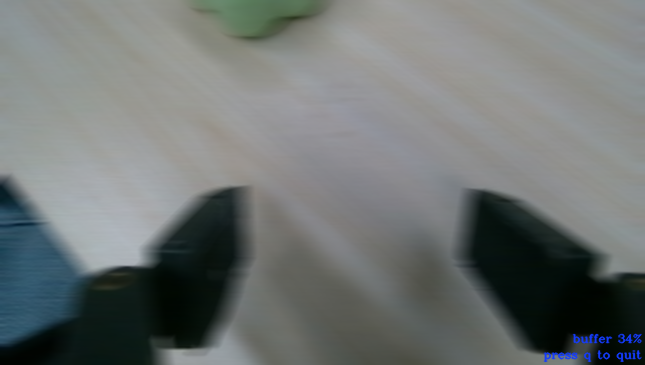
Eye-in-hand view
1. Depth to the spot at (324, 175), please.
About 127 millimeters.
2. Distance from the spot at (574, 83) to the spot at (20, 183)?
About 227 millimeters.
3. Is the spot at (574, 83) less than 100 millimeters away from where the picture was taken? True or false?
False.
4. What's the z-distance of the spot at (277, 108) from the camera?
About 135 millimeters.
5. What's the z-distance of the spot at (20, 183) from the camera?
About 128 millimeters.
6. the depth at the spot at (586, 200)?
About 123 millimeters.
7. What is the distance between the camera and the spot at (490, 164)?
About 127 millimeters.
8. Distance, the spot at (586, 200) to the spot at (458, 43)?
About 80 millimeters.
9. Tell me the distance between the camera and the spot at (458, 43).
About 143 millimeters.
